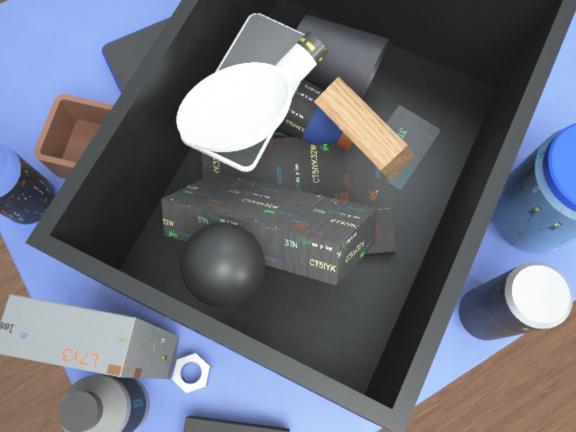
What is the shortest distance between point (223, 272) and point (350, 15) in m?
0.371

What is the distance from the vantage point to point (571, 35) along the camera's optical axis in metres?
0.659

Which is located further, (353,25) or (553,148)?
(353,25)

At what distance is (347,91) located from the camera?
501 mm

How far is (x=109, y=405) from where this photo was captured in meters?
0.451

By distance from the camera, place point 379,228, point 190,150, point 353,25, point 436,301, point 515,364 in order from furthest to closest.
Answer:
point 515,364
point 353,25
point 190,150
point 379,228
point 436,301

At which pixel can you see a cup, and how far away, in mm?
[345, 54], 541 mm

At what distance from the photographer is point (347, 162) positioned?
23.40 inches

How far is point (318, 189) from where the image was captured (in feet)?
1.922

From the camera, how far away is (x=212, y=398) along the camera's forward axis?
54.4cm

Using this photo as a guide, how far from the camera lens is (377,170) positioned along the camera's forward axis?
0.592m

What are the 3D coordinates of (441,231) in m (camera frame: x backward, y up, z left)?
(-0.543, -0.015, -0.148)

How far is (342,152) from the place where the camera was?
59.8cm

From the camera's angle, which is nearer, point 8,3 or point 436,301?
point 436,301

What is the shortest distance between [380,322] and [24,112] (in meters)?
0.451

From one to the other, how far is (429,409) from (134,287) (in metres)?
1.106

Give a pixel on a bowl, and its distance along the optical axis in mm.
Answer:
(235, 107), 504 mm

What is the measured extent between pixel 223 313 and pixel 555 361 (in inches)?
43.28

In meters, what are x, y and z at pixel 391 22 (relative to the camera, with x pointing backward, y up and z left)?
(-0.617, 0.212, -0.114)
